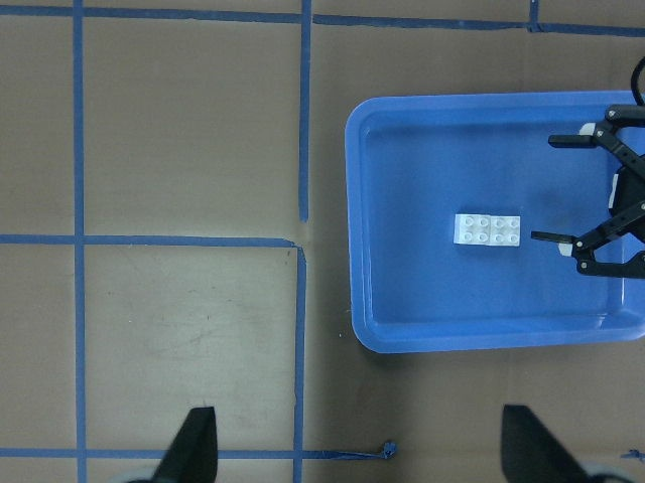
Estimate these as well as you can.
> Which way is the blue tray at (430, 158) from the gripper, left or right?
Right
> What's the remaining forward stroke to the blue tray? Report lengths in cm.
36.7 centimetres
